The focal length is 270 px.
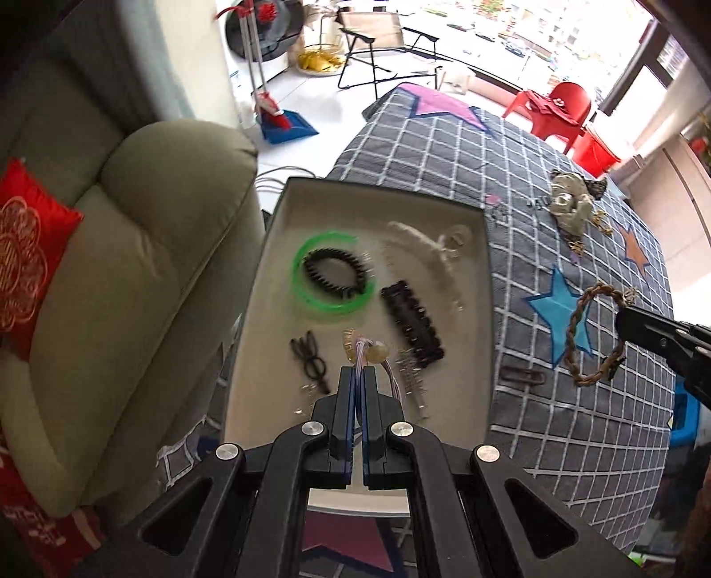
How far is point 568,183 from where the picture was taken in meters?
0.30

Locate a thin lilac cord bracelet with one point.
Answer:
(368, 351)

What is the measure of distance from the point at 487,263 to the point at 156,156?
1.951 ft

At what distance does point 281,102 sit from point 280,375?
1577mm

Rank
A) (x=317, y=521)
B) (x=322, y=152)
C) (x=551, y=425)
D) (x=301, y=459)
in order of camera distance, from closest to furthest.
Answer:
1. (x=301, y=459)
2. (x=317, y=521)
3. (x=551, y=425)
4. (x=322, y=152)

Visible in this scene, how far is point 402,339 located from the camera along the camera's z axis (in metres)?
0.24

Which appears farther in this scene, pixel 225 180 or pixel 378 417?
pixel 225 180

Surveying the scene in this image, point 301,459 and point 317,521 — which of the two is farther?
point 317,521

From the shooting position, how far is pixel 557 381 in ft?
0.80

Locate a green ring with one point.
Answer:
[329,272]

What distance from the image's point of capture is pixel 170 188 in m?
0.35

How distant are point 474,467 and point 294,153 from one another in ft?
4.08

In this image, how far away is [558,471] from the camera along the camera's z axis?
0.21 metres

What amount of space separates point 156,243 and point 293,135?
0.97 metres

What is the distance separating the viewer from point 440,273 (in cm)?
25.6

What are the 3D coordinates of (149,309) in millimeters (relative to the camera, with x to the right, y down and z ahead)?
(-344, 10, 356)

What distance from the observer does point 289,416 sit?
0.21 metres

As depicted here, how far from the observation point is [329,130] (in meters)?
1.11

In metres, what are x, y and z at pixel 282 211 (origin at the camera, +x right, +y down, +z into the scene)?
(-0.076, -0.092, 0.258)
